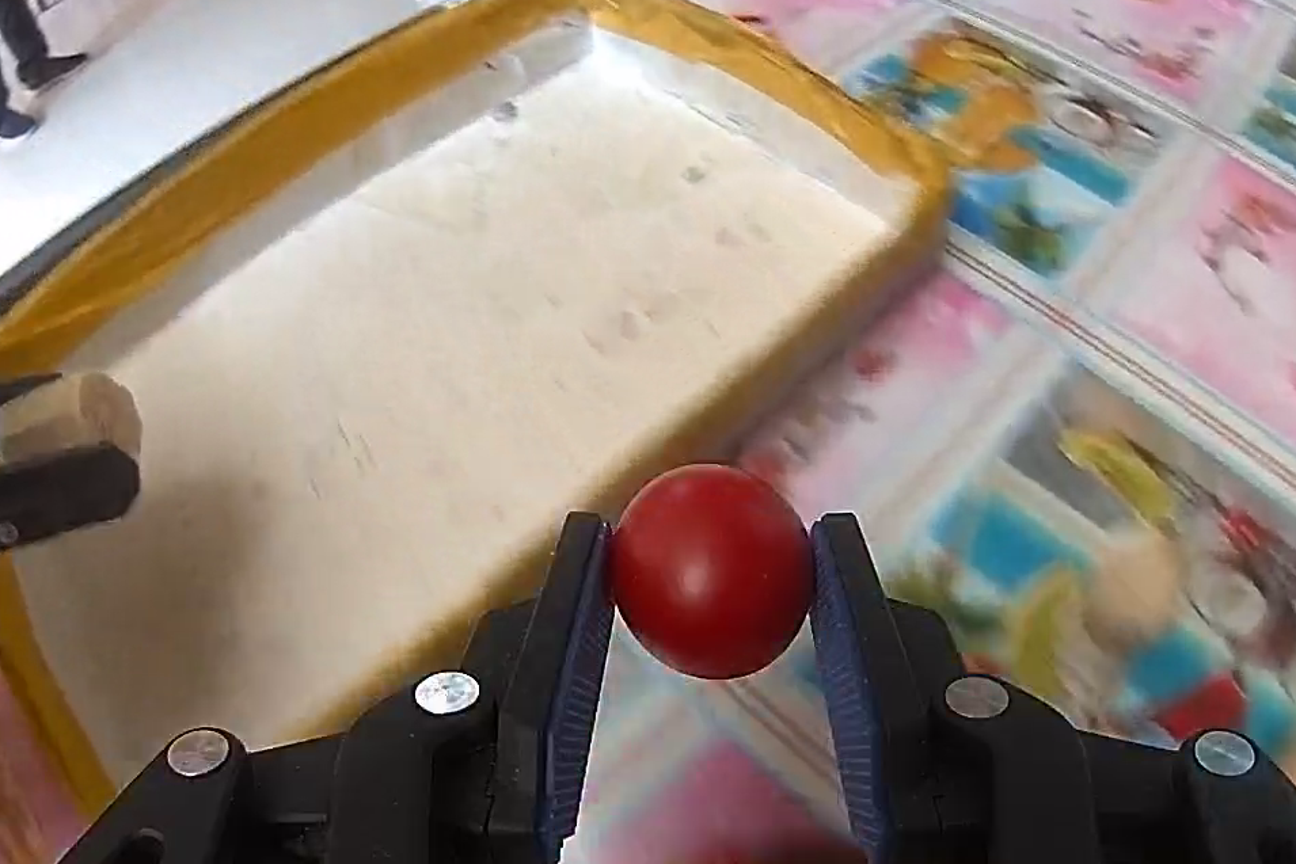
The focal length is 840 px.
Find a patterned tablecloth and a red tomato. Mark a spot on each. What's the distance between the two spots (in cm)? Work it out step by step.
Patterned tablecloth: pixel (1184, 299), depth ≈ 24.9 cm
Red tomato: pixel (709, 590), depth ≈ 10.5 cm
Offset across the image ≈ 16.8 cm
Depth offset = 24.9 - 10.5 = 14.4 cm
Total distance = √(offset across the image² + depth offset²) = √(16.8² + 14.4²) = 22.1 cm
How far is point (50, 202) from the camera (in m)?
1.62
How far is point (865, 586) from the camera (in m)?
0.10
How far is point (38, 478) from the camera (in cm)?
13.8
